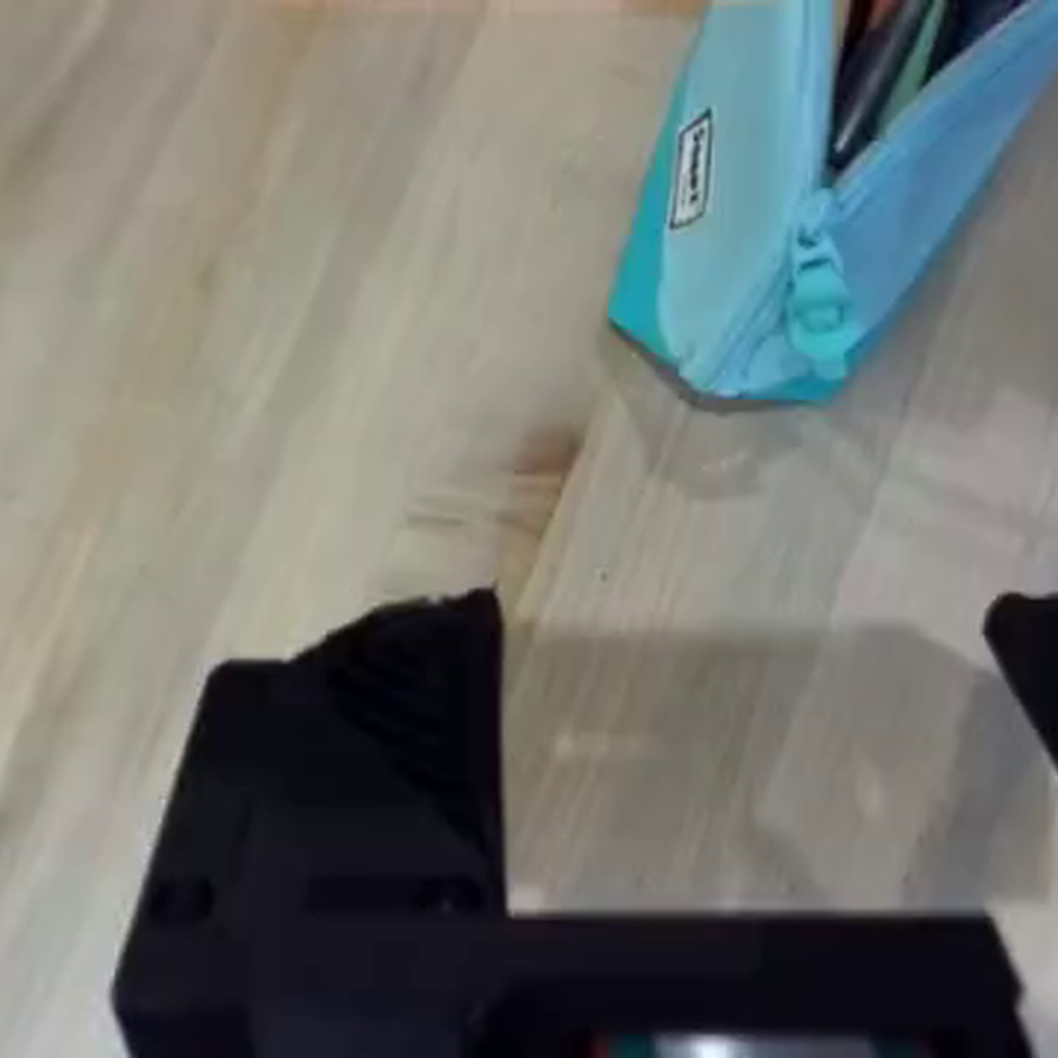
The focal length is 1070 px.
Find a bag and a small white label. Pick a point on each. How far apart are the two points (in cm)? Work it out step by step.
Bag: pixel (780, 254), depth: about 26.7 cm
Small white label: pixel (695, 142), depth: about 31.4 cm
Difference across the image: about 4.7 cm
Depth difference = 31.4 - 26.7 = 4.7 cm
Total distance = sqrt(difference across the image^2 + depth difference^2) = sqrt(4.7^2 + 4.7^2) = 6.6 cm
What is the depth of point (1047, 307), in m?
0.336
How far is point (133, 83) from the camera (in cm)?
39.3
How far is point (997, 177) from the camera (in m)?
0.345
